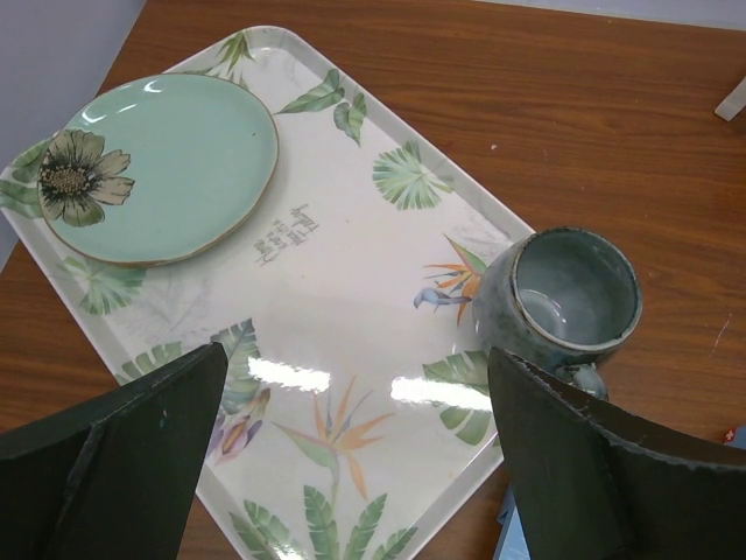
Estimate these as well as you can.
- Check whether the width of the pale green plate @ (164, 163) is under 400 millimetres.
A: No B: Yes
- B
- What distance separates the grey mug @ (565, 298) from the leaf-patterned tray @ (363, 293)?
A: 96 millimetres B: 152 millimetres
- B
